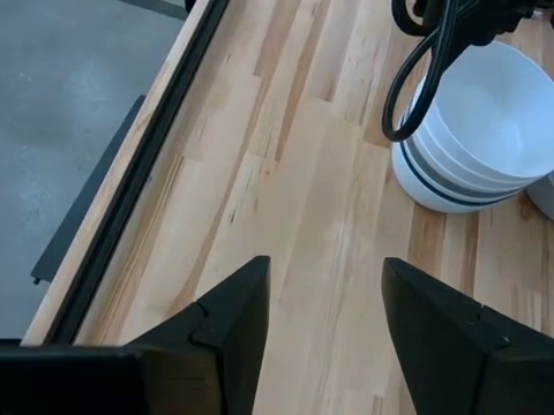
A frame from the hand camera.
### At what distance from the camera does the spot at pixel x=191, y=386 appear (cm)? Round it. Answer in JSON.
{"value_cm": 5}

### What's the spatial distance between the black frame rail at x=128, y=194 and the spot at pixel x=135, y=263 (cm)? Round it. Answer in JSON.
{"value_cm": 8}

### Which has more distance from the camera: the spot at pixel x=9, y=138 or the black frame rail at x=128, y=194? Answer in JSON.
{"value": "spot at pixel x=9, y=138"}

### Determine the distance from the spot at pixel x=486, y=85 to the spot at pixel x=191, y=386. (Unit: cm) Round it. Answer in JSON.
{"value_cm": 44}

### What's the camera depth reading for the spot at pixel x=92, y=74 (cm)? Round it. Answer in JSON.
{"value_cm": 151}

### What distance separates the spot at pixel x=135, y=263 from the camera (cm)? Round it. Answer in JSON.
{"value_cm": 41}

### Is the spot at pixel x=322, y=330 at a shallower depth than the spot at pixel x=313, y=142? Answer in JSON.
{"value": true}

